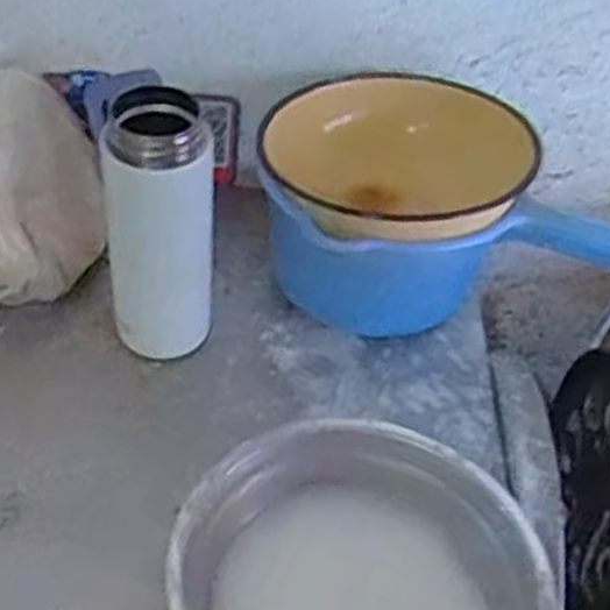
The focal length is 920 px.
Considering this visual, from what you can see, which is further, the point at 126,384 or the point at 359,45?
the point at 359,45

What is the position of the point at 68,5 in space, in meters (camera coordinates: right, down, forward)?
(-0.172, -0.217, 0.666)

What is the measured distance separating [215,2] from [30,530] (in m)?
0.39

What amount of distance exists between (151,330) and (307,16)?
0.25 meters

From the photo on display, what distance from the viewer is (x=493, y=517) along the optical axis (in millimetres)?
516

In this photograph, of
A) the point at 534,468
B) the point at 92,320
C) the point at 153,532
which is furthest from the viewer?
the point at 92,320

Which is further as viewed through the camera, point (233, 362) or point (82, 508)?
point (233, 362)

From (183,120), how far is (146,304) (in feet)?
0.43

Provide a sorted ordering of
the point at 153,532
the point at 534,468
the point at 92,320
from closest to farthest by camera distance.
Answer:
the point at 153,532, the point at 534,468, the point at 92,320

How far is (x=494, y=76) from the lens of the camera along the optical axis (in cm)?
71.5

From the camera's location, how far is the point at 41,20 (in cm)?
67.9

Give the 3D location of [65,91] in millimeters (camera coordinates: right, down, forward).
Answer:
(-181, -162, 693)

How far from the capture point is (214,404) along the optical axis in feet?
2.01

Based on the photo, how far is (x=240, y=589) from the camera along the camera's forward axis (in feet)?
1.56

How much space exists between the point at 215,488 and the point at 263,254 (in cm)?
25.9

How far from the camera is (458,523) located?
52.7 centimetres

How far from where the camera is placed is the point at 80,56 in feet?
2.30

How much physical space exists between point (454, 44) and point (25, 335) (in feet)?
1.24

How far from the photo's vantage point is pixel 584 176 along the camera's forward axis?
2.568 ft

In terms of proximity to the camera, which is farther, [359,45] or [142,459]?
[359,45]

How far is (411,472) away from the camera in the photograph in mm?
537

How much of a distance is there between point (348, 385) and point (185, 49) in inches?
10.93

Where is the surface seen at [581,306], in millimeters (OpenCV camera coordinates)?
(258, 2, 880)
